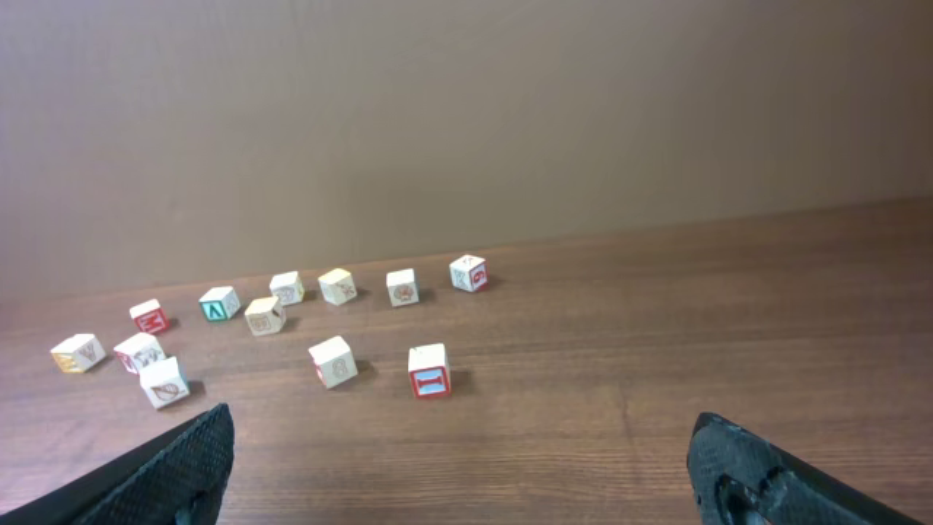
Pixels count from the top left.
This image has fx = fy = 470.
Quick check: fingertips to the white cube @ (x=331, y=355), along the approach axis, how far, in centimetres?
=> 26.7 cm.
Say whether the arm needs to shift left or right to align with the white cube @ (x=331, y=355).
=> Left.
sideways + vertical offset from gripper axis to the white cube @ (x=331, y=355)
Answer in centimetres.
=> Left 11.5 cm, then down 17.3 cm.
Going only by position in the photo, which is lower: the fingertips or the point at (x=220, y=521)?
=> The point at (x=220, y=521).
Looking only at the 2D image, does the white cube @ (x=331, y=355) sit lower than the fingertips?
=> No.
